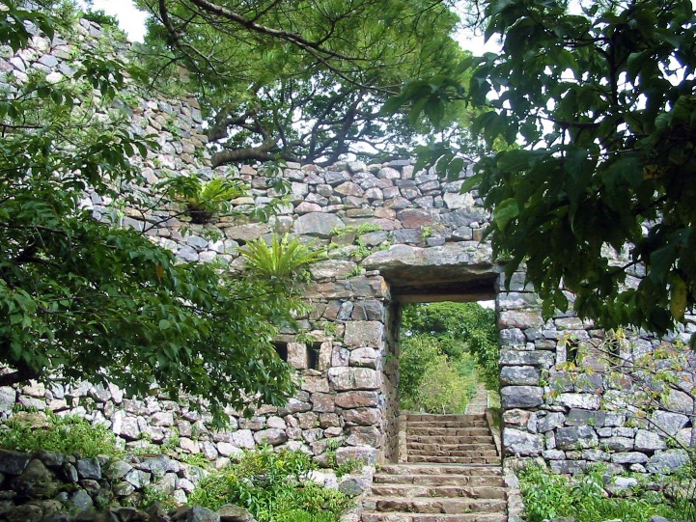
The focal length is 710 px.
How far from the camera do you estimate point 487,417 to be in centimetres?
994

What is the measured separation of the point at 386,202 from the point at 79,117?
3212 mm

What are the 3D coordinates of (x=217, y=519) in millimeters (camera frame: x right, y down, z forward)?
(-801, 1591, 4370)

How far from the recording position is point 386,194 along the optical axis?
7.81 meters

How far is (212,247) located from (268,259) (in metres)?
0.80

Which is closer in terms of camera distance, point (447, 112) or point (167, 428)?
point (447, 112)

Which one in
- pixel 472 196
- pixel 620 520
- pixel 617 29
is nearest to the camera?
pixel 617 29

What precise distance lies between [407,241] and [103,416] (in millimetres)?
3411

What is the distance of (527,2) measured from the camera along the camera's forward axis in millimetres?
2174

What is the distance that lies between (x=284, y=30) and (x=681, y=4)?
8.00ft

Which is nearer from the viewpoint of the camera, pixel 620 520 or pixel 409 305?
pixel 620 520

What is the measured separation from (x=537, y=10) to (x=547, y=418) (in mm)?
4875

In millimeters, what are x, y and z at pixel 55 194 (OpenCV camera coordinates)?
(-1507, -343, 3659)

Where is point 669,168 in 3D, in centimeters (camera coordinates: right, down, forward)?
(92, -26, 204)

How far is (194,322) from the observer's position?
3.43m

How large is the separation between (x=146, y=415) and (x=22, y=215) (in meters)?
3.57

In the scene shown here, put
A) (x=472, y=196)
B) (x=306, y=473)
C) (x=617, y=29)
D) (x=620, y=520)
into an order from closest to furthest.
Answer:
(x=617, y=29), (x=620, y=520), (x=306, y=473), (x=472, y=196)

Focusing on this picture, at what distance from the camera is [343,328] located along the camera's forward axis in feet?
23.9

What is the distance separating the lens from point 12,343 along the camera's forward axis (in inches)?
105

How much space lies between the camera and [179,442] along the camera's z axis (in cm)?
649

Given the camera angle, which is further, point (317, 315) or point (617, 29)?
point (317, 315)

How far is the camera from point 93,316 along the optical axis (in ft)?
10.9

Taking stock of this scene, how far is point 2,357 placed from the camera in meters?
2.98
